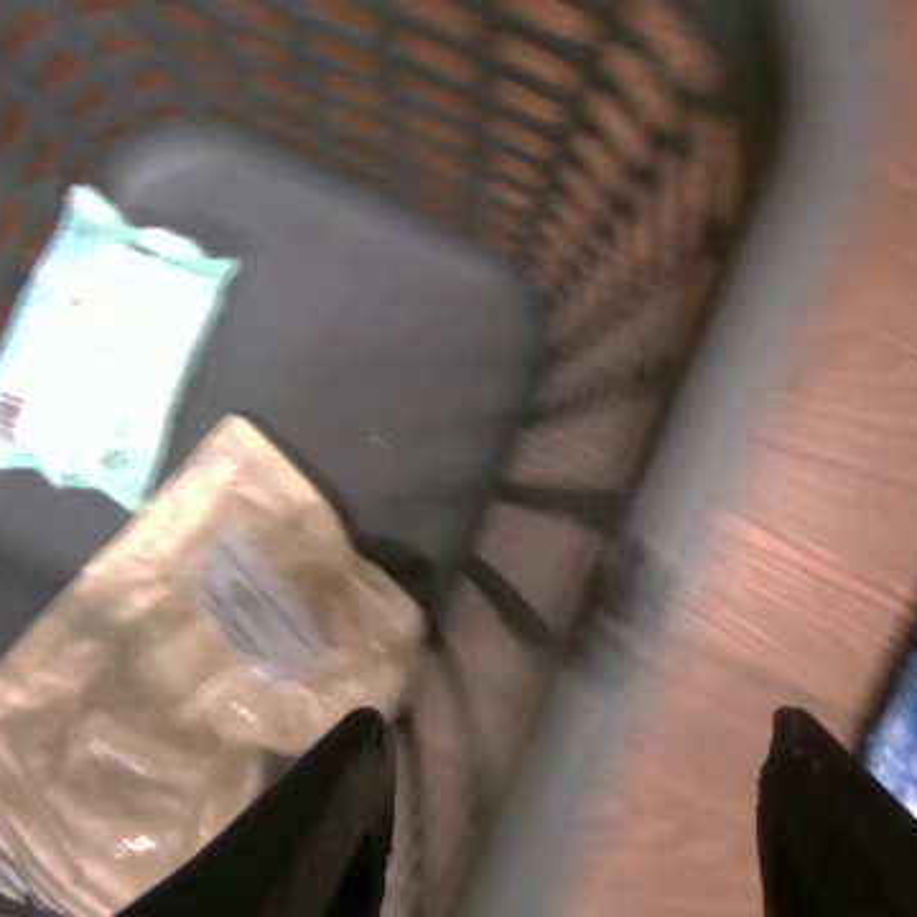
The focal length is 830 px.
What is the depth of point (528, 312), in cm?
40.5
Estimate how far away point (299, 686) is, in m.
0.342
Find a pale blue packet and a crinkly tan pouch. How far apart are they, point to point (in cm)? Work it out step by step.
Pale blue packet: at (72, 396), depth ≈ 35.6 cm
Crinkly tan pouch: at (225, 632), depth ≈ 34.7 cm
Difference across the image ≈ 12.3 cm
Depth difference = 35.6 - 34.7 = 0.9 cm
Distance = sqrt(difference across the image^2 + depth difference^2) = sqrt(12.3^2 + 0.9^2) = 12.3 cm
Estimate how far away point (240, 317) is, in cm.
39.7
